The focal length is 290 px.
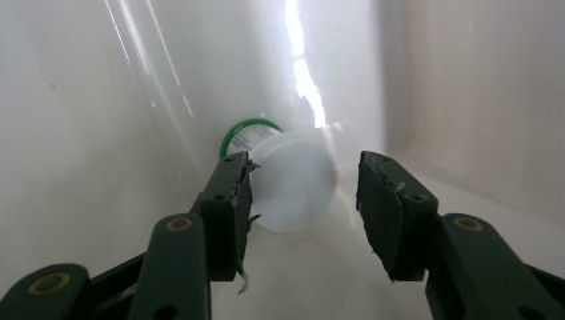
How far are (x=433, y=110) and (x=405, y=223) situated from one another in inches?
4.82

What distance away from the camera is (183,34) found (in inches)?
5.68

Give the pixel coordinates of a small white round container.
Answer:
(297, 183)

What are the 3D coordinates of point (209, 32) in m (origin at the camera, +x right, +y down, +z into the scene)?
(-0.036, -0.064, 0.146)

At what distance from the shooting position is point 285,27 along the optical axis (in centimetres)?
15.0

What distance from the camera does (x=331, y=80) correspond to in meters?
0.16

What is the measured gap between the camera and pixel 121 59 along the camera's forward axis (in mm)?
143

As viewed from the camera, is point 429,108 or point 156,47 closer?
point 156,47

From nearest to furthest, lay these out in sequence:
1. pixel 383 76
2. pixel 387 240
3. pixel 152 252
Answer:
pixel 152 252, pixel 387 240, pixel 383 76

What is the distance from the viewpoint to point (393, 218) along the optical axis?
0.253 ft

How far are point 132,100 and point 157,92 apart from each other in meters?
0.01

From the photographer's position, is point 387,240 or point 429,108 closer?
point 387,240

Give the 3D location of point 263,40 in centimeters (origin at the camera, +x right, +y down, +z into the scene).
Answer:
(-1.0, -6.2, 15.1)

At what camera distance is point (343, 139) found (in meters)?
0.17

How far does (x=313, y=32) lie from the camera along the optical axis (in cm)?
15.3

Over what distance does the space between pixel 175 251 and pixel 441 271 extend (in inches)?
2.40

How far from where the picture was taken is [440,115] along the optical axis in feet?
0.55

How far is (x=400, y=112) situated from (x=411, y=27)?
47mm
